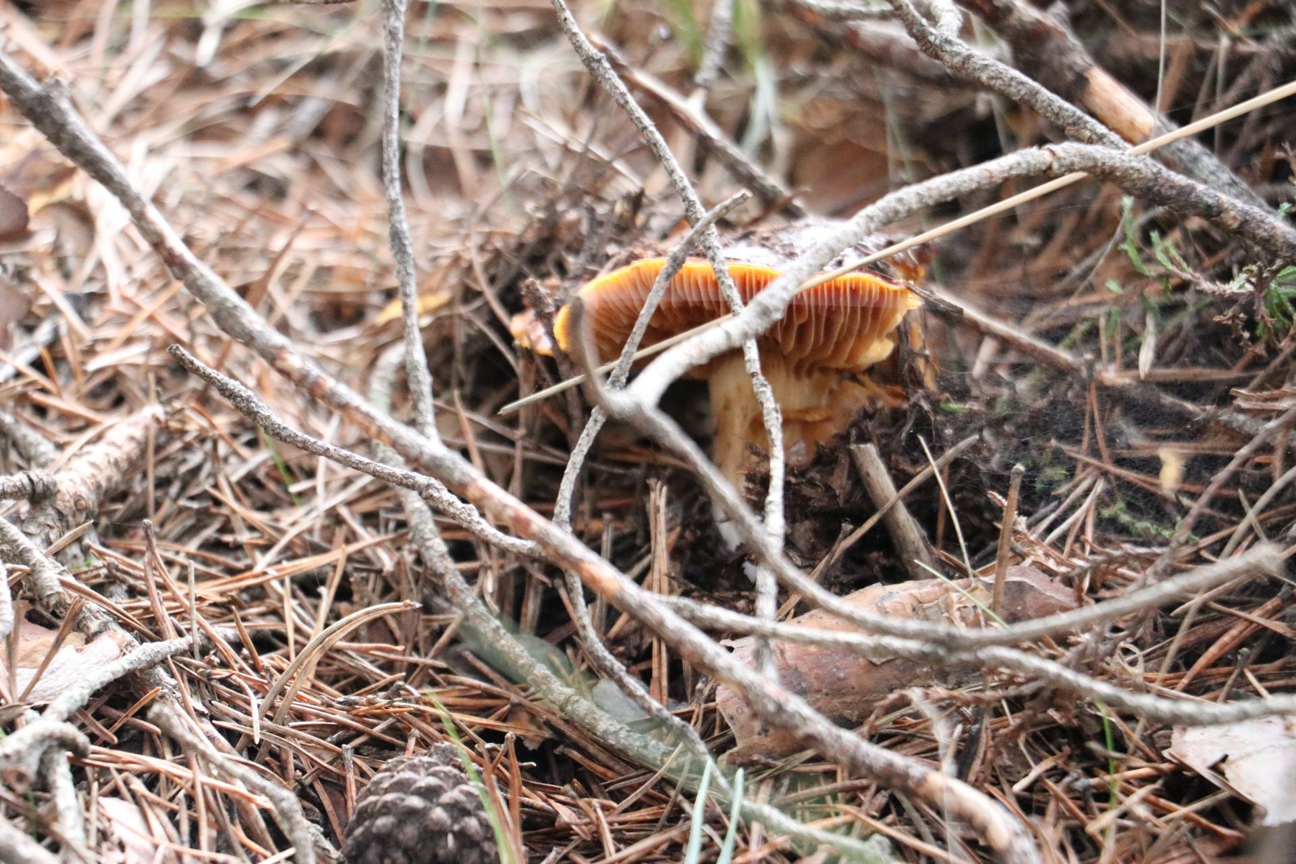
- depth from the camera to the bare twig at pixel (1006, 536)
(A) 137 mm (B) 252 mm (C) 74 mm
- (B)
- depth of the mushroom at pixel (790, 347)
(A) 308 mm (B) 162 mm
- (A)
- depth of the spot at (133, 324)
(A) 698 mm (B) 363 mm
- (B)
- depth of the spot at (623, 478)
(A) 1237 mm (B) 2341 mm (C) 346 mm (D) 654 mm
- (C)
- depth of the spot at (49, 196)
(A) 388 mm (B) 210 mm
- (A)
